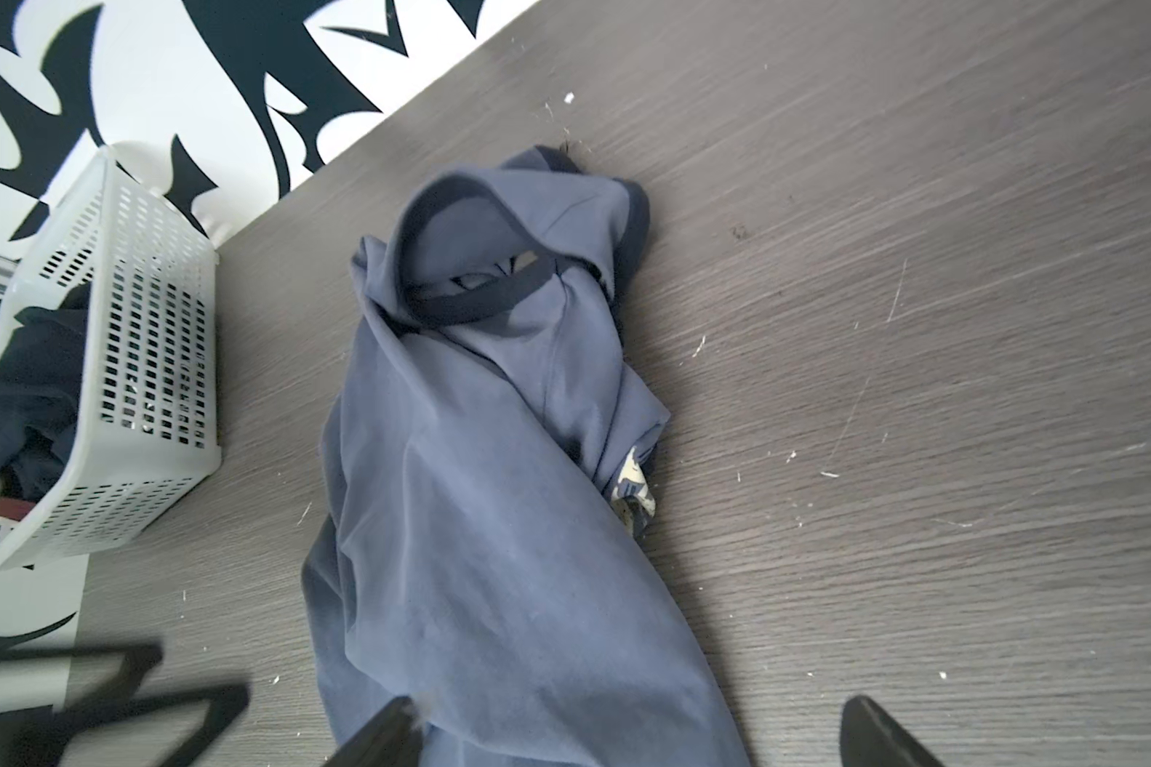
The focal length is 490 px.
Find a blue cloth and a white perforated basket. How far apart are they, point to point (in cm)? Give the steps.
Blue cloth: pixel (486, 595), depth ≈ 23.3 cm
White perforated basket: pixel (118, 241), depth ≈ 44.5 cm
Gap in the image plane ≈ 46.5 cm
Depth gap = 44.5 - 23.3 = 21.2 cm
Total distance = sqrt(gap in the image plane^2 + depth gap^2) = sqrt(46.5^2 + 21.2^2) = 51.1 cm
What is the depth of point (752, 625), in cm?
21.5
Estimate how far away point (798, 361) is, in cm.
22.9
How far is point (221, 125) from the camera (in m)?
0.478
